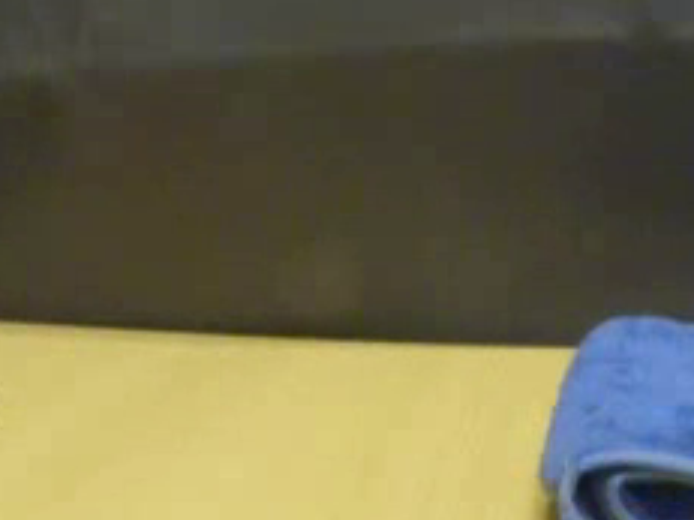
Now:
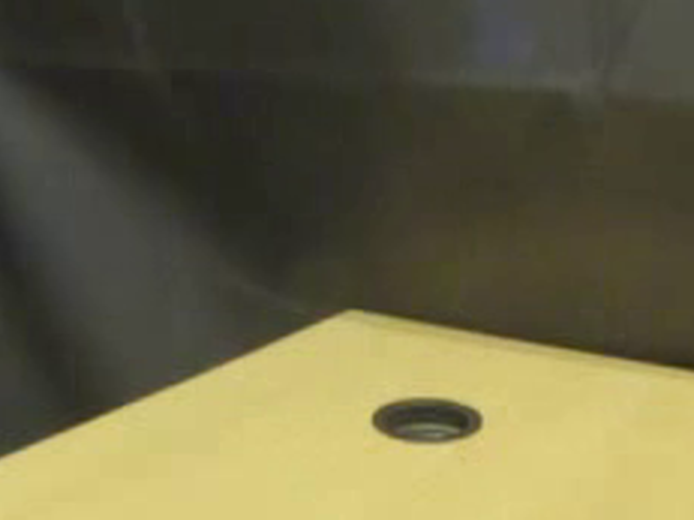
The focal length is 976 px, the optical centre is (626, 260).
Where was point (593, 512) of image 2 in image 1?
[54, 487]
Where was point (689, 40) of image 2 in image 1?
[142, 6]
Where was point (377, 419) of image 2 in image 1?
out of view
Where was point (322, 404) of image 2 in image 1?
out of view
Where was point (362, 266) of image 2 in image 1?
out of view
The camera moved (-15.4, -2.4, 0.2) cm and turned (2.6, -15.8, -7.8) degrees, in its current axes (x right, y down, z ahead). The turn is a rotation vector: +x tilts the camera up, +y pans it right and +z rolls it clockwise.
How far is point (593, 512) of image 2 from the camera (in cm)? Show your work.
Match in image 1: (54, 487)
Lens distortion: too large to triangulate
Estimated depth ≈ 44.9 cm
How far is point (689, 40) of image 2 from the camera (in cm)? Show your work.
Match in image 1: (142, 6)
Lens distortion: too large to triangulate
Estimated depth ≈ 58.7 cm
